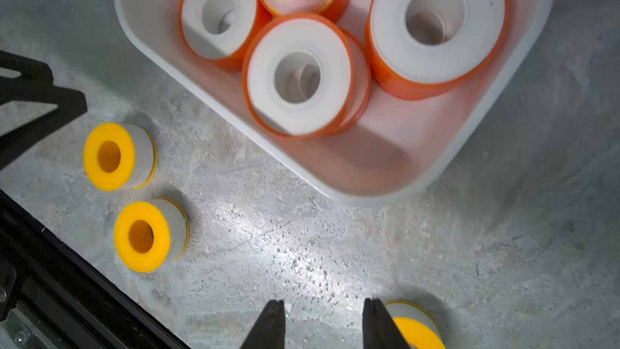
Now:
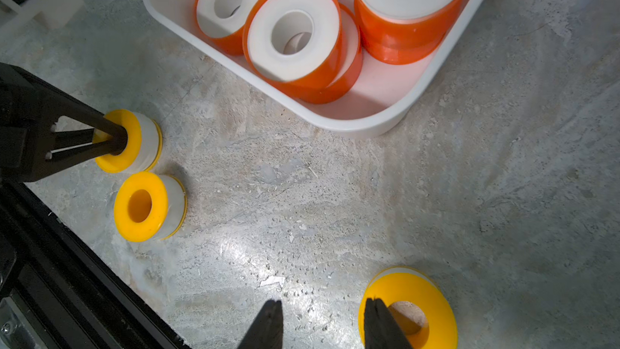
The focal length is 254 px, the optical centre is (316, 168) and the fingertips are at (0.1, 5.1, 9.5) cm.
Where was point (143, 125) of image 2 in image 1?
[136, 141]
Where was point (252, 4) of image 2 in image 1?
[247, 25]
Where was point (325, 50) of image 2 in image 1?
[334, 107]
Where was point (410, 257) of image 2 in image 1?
[410, 294]
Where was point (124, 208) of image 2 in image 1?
[125, 237]
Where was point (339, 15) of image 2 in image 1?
[351, 66]
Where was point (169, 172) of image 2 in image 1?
[167, 195]
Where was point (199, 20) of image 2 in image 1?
[185, 34]
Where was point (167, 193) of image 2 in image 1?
[168, 226]
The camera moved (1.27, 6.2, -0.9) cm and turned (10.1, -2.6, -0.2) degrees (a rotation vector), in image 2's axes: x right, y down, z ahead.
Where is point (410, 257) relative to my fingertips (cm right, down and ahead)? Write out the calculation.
Same point in image 1: (410, 294)
Lens distortion: small
Without the rotation = (410, 294) rotated by (-10.1, 2.6, 0.2) degrees = (435, 360)
Disparity in y = 360 - 257 = 103 px
Pixels from centre = 360 - 168 = 192 px
Depth = (focal length * move down - pixels from centre * move ahead) / disparity = (254 * 6.2 - 192 * (-0.9)) / 103 = (1574.8 - (-172.8)) / 103 = 1747.6 / 103 = 17.0 cm
Right of the camera ≈ 6.2 cm
Down from the camera ≈ 5.5 cm
From the fingertips = (right, down, depth) - fingertips = (6.2, 5.5, 17.0) - (0.1, 5.1, 9.5) = (6.1, 0.4, 7.5) cm
Between the fingers? no
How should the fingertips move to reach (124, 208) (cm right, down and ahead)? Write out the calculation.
Same point in image 1: (125, 237)
Lens distortion: small
Without the rotation = (125, 237) rotated by (-10.1, 2.6, 0.2) degrees = (131, 284)
Disparity in y = 284 - 208 = 76 px
Pixels from centre = 284 - 168 = 116 px
Depth = (focal length * move down - pixels from centre * move ahead) / disparity = (254 * 6.2 - 116 * (-0.9)) / 76 = (1574.8 - (-104.4)) / 76 = 1679.2 / 76 = 22.1 cm
Right of the camera ≈ -16.9 cm
Down from the camera ≈ 3.2 cm
From the fingertips = (right, down, depth) - fingertips = (-16.9, 3.2, 22.1) - (0.1, 5.1, 9.5) = (-17.0, -1.9, 12.6) cm
Between the fingers? no
